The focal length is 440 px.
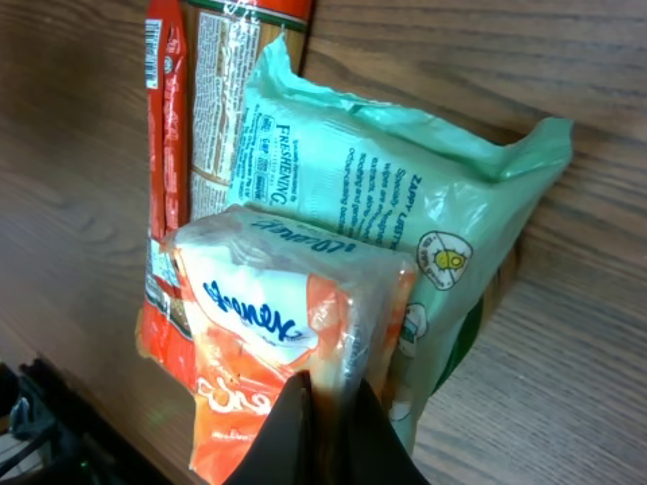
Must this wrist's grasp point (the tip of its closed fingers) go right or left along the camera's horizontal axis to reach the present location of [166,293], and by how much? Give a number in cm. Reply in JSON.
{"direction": "left", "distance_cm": 9.6}

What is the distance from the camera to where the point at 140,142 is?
30.5 centimetres

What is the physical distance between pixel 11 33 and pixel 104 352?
28.2cm

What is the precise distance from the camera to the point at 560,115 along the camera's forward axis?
0.535 ft

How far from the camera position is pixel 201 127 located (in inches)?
8.70

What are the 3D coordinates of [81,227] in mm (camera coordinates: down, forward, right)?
(-13, 371, -203)

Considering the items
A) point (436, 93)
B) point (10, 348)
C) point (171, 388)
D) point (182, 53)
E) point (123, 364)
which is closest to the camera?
point (436, 93)

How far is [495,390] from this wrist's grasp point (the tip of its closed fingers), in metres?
0.135

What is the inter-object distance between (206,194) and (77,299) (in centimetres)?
25.0

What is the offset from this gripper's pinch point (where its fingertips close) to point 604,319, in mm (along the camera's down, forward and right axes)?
(-4, 74, 109)

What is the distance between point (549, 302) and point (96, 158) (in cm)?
32.4

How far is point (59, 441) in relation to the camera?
0.418 m

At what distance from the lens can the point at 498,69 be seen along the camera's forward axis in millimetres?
172

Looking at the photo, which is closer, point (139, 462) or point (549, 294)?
point (549, 294)

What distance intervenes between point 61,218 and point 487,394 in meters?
0.368

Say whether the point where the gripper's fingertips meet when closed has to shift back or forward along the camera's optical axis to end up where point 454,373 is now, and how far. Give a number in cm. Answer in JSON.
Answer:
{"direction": "forward", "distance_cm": 11.5}

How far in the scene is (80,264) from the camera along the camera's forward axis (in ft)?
1.263

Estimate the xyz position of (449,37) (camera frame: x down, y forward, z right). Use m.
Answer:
(-0.085, 0.179, 0.052)

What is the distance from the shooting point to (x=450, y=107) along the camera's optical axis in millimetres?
185

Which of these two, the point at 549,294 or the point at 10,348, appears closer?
the point at 549,294

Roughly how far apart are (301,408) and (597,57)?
15.9 cm

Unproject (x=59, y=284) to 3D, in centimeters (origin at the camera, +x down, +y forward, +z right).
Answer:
(4.0, 41.3, -24.6)

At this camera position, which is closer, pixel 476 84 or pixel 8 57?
pixel 476 84

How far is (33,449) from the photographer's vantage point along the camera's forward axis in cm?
42.3

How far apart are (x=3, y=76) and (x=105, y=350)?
260 millimetres

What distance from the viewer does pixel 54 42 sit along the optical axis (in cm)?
33.7

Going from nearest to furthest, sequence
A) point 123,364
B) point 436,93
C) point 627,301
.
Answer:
point 627,301 < point 436,93 < point 123,364
